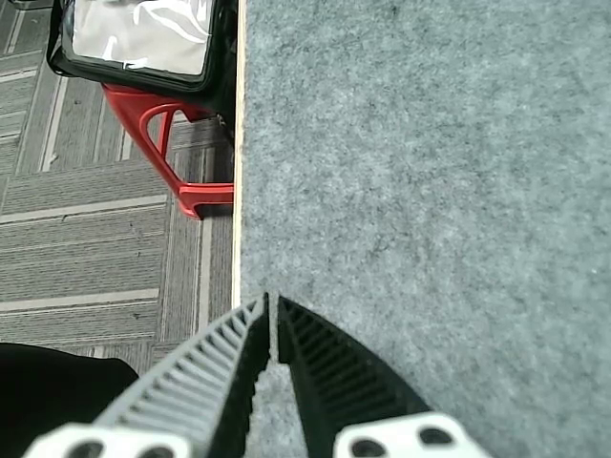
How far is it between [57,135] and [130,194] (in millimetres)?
419

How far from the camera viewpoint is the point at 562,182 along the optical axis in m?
0.163

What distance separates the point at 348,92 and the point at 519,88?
7.2 centimetres

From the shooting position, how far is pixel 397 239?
0.169 meters

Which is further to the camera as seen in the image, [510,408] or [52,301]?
[52,301]

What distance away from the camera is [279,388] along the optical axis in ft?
0.503

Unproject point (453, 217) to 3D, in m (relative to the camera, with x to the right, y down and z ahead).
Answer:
(0.058, -0.005, 0.167)

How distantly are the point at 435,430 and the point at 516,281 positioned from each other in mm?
94

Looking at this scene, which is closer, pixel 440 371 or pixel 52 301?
pixel 440 371

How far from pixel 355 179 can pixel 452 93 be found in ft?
0.187

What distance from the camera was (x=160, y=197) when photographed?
4.411 ft

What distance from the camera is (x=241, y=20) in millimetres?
236

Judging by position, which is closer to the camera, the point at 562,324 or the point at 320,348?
the point at 320,348

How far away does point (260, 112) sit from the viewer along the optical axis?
20.7 centimetres

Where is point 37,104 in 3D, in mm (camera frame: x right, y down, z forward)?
(-990, -462, 1608)

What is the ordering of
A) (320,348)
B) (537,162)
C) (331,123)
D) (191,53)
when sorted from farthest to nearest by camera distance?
1. (191,53)
2. (331,123)
3. (537,162)
4. (320,348)

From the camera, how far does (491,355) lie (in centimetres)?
14.8

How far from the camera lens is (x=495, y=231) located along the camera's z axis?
0.530ft

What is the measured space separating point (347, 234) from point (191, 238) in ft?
3.775

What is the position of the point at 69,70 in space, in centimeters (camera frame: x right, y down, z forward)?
(-40.6, -27.5, 74.8)

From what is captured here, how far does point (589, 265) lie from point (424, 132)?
7.9cm

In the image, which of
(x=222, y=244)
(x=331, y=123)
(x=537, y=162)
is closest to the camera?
(x=537, y=162)

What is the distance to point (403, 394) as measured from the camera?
9.2 cm
